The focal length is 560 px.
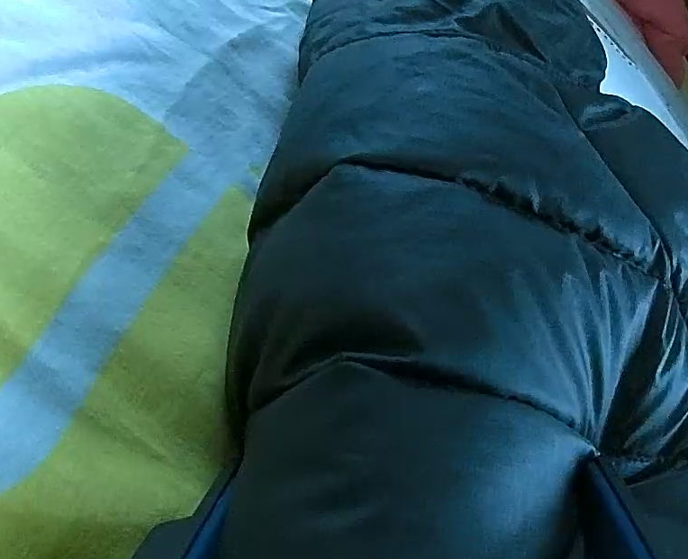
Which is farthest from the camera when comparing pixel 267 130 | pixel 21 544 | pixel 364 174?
pixel 267 130

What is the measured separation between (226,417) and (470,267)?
0.059 meters

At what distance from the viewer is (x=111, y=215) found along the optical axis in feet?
0.382

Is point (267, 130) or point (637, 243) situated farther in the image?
point (267, 130)

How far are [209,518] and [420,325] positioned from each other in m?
0.049

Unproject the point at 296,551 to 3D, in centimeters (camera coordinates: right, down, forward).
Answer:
(-0.8, 4.2, 7.9)

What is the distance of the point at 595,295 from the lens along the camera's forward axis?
101 mm

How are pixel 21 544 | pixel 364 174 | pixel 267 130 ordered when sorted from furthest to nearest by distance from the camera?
pixel 267 130 > pixel 364 174 > pixel 21 544

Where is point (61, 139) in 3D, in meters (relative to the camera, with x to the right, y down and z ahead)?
(-0.067, -0.034, 0.115)

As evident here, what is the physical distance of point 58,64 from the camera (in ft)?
0.399

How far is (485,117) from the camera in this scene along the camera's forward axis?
0.376ft

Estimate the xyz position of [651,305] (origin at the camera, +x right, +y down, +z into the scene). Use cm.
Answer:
(6.7, 0.5, 10.9)

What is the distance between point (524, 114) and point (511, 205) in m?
0.028

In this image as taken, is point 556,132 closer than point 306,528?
No

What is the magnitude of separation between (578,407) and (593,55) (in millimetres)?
113

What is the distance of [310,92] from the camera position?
0.454 ft

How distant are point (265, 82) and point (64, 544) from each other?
14.0cm

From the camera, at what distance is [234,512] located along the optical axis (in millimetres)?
89

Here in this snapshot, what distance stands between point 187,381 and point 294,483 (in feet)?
0.126

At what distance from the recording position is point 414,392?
86mm

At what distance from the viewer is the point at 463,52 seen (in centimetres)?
12.8

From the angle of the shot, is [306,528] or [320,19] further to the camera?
[320,19]

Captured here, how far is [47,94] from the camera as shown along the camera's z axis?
0.117 m
